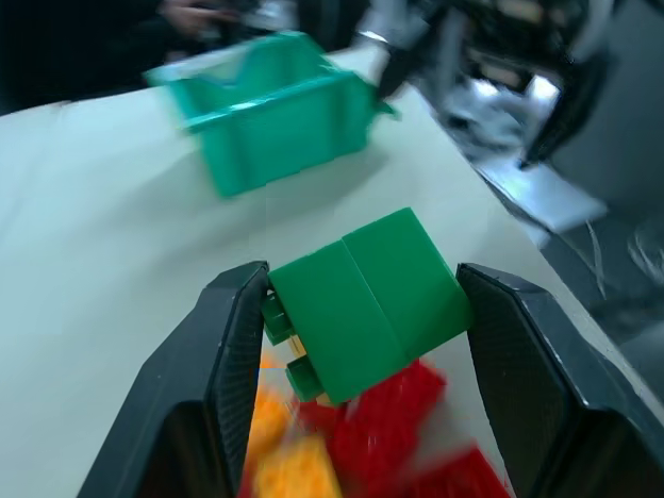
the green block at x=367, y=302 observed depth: 3.8 in.
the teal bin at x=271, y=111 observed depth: 12.6 in.
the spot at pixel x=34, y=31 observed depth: 32.0 in.
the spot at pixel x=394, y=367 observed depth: 3.7 in.
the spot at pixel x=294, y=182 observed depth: 15.0 in.
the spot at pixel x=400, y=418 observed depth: 7.4 in.
